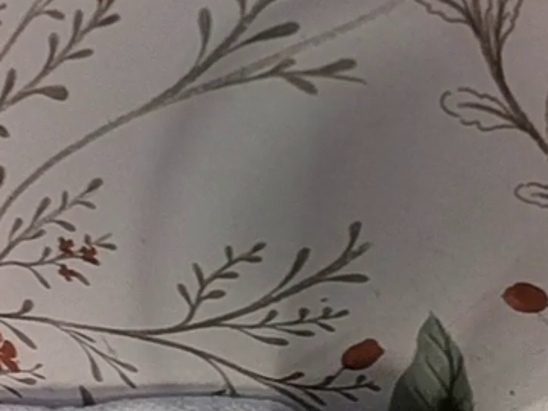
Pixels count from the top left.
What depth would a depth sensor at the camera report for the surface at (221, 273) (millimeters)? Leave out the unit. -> 90
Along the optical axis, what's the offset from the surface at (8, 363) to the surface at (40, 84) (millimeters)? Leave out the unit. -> -36
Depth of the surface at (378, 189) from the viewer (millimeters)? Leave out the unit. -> 77
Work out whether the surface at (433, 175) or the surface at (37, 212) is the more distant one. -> surface at (37, 212)
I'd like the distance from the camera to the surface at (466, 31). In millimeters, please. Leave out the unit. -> 64
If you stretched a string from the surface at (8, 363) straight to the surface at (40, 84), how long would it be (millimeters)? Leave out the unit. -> 78
